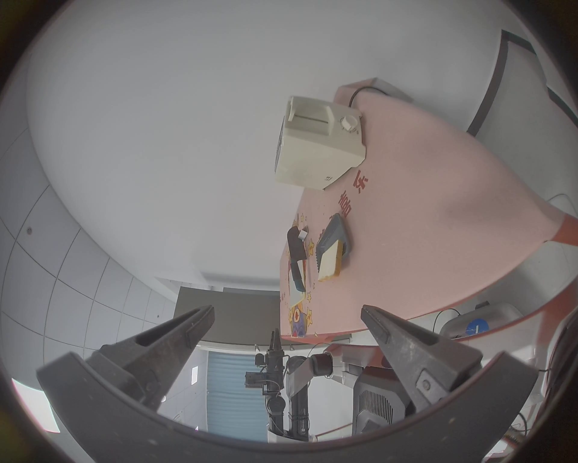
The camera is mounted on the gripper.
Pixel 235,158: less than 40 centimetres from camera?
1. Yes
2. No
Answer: 2
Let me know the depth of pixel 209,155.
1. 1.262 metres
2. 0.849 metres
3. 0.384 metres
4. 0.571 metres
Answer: 4
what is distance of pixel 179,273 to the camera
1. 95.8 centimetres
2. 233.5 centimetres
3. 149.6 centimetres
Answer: 3
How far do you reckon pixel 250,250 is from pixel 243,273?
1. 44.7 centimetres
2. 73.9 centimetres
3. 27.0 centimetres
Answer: 1
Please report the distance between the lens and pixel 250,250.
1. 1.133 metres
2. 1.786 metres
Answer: 1
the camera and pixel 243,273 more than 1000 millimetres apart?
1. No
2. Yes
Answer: 2
